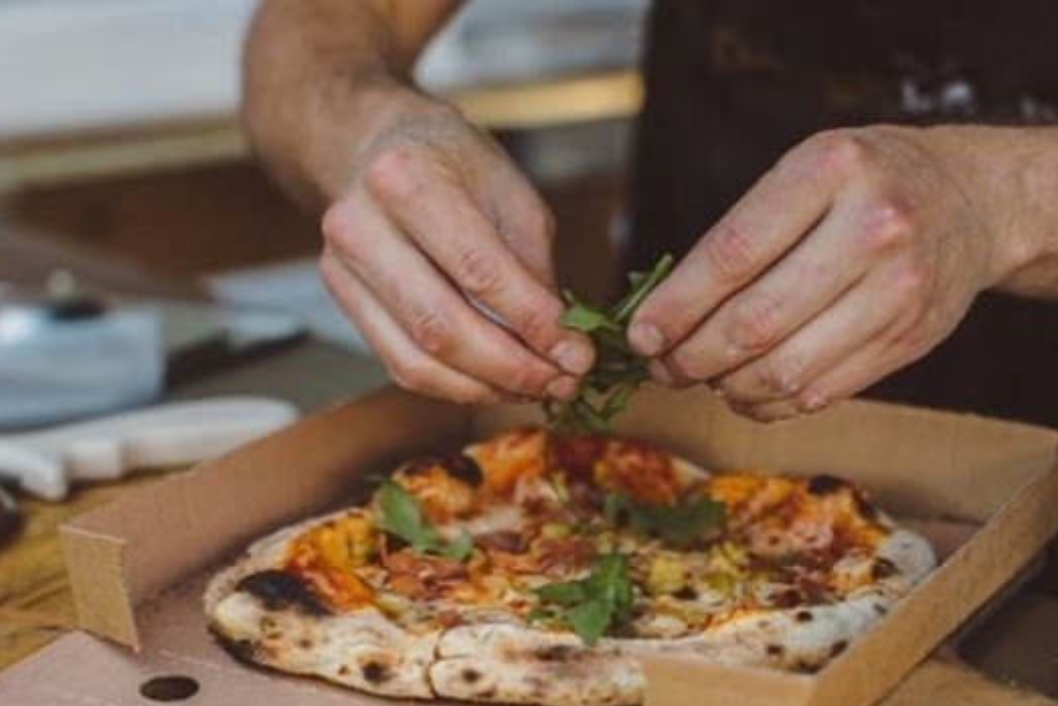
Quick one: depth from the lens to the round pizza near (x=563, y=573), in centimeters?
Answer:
116.3 centimeters
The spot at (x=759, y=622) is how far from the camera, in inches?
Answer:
43.2 inches
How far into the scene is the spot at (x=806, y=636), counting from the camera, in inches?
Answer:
43.0 inches
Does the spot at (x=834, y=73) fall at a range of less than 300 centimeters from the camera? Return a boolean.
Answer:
True
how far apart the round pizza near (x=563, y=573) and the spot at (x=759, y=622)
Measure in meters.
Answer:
0.099 meters
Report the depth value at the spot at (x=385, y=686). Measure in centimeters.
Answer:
107.6 centimeters
